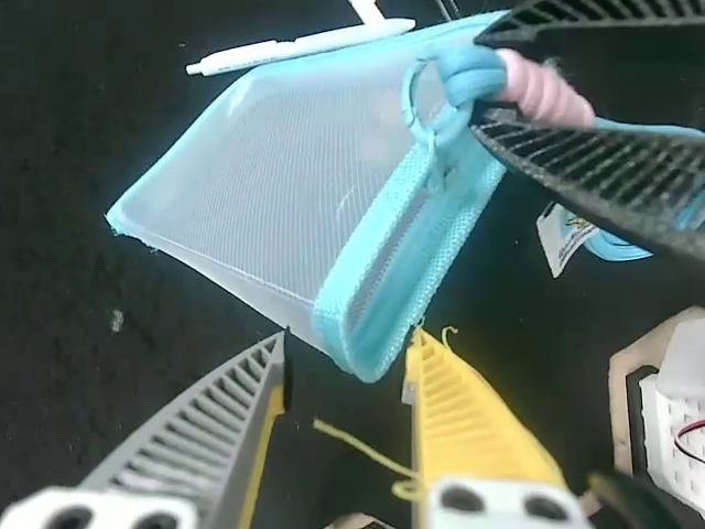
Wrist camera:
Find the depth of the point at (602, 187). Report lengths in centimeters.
~11.3 cm
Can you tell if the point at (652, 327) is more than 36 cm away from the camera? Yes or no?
No
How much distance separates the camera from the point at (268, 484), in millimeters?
~271 mm
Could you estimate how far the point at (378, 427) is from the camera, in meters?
~0.277 m
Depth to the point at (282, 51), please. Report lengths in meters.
~0.316 m
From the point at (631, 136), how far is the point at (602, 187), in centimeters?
~1.3 cm
